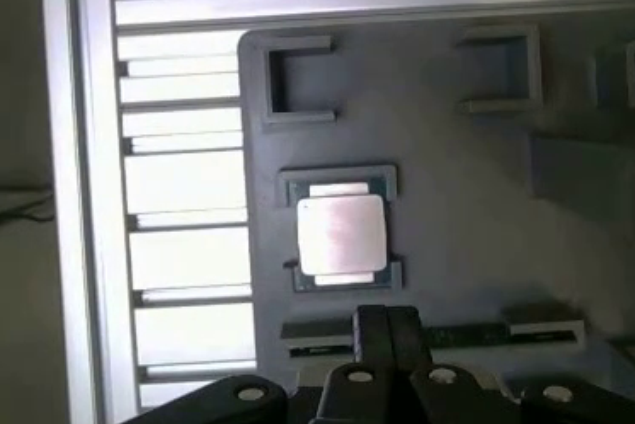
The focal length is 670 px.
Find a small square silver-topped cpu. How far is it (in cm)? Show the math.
Location: (339, 230)
Edge pixels: (299, 238), (385, 232)
Size in the image = sqrt((385 - 299)^2 + (238 - 232)^2) = 86 px
Actual size: about 4.1 cm
Depth = focal length * actual size / size in the image = 670 * 4.1 / 86 = 31.9 cm
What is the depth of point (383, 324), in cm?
13.5
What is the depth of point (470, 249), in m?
0.334
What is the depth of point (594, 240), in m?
0.335
